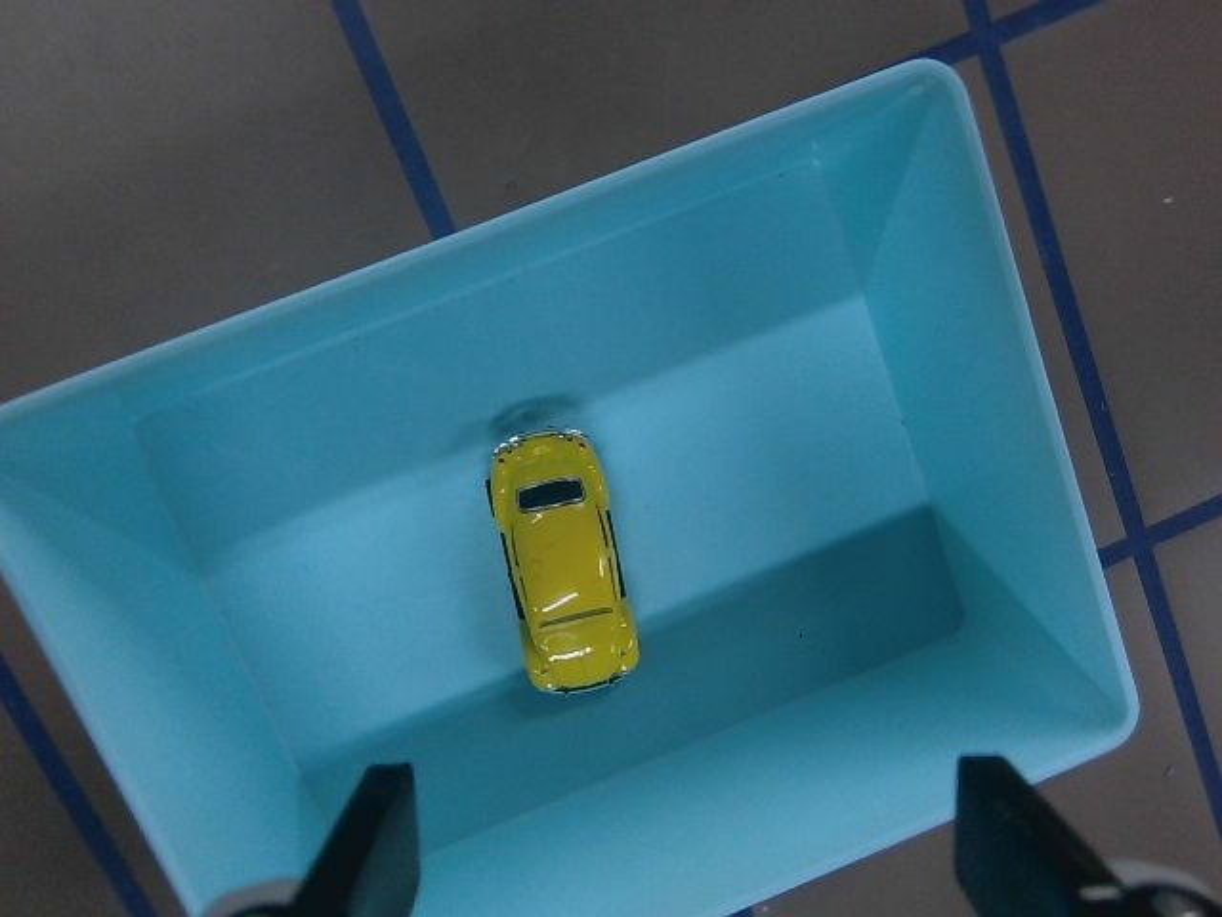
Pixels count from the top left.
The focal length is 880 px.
Roughly how long would you say the yellow beetle car is (cm)? A rough figure will do.
Answer:
11 centimeters
i wonder if the yellow beetle car is wider than 9.6 centimeters
Answer yes or no.
Answer:
no
